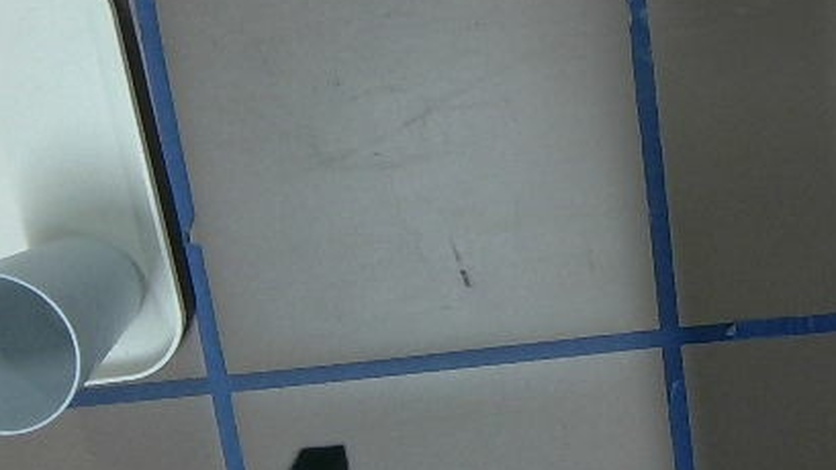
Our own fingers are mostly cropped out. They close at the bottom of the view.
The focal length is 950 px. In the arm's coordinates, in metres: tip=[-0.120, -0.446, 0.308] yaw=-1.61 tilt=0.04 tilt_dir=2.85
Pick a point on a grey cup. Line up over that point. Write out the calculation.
Grey cup: at (11, 334)
Where the gripper would land: (595, 139)
Offset right in the image ~ -0.290 m
Offset up in the image ~ -0.087 m
Image right, in the arm's axes = (cos(yaw), sin(yaw)) = (cos(-1.61), sin(-1.61)) = (-0.039, -0.999)
Image up, in the arm's axes = (-sin(yaw), cos(yaw)) = (0.999, -0.039)
Move = offset right * image right + offset up * image up = -0.290 * (-0.039, -0.999) + (-0.087) * (0.999, -0.039) = (-0.076, 0.293) m
Target = tip + move = (-0.120, -0.446) + (-0.076, 0.293) = (-0.196, -0.153) m
Distance to move = sqrt((-0.076)**2 + 0.293**2) = 0.303 m
Lined up already (within 0.02 m)? 0.303 >= 0.02, so no
